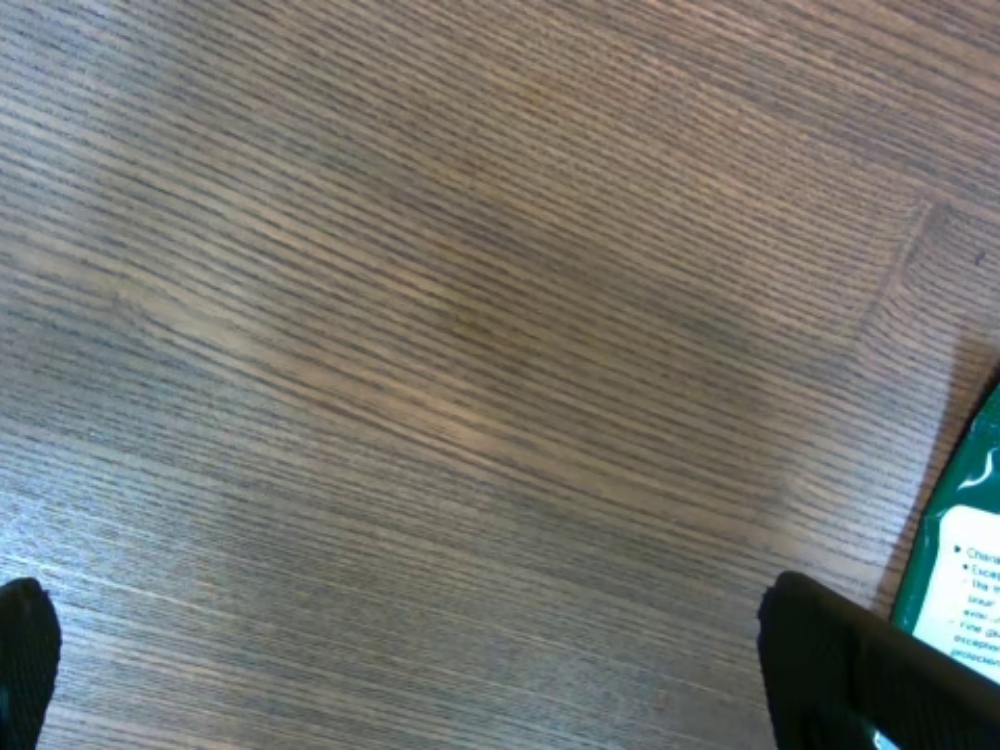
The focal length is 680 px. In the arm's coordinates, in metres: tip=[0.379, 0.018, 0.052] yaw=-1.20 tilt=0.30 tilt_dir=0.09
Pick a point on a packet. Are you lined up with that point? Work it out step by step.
Packet: pixel (984, 603)
Going straight down, the gripper lands at: (384, 474)
Offset right in the picture ≈ 0.164 m
Offset up in the picture ≈ -0.040 m
Picture right, in the arm's axes = (cos(yaw), sin(yaw)) = (cos(-1.20), sin(-1.20)) = (0.362, -0.932)
Picture up, in the arm's axes = (-sin(yaw), cos(yaw)) = (0.932, 0.362)
Move = offset right × picture right + offset up × picture up = 0.164 × (0.362, -0.932) + (-0.040) × (0.932, 0.362) = (0.022, -0.167) m
New position = tip + move = (0.379, 0.018) + (0.022, -0.167) = (0.401, -0.149) m
Distance to move = √(0.022² + (-0.167)²) = 0.168 m
Lined up (within 0.02 m)? 0.168 ≥ 0.02, so no
